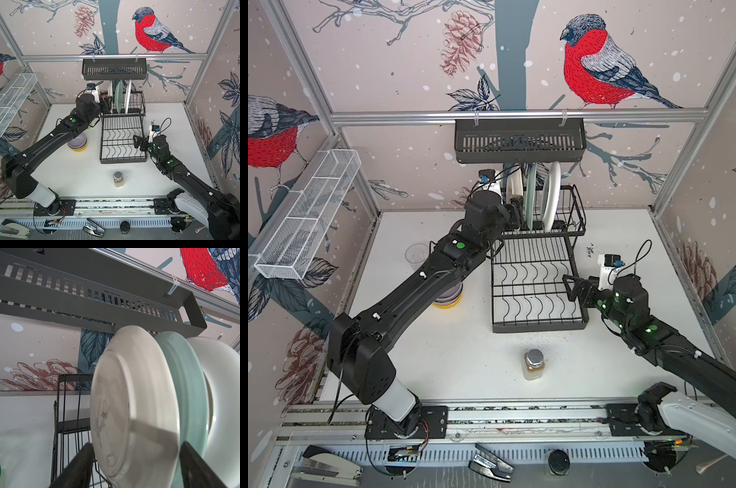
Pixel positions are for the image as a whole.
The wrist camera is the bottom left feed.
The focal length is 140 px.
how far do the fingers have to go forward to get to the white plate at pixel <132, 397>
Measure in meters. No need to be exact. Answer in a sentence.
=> The gripper's remaining advance to be level with the white plate at pixel <132, 397> is 0.02 m.
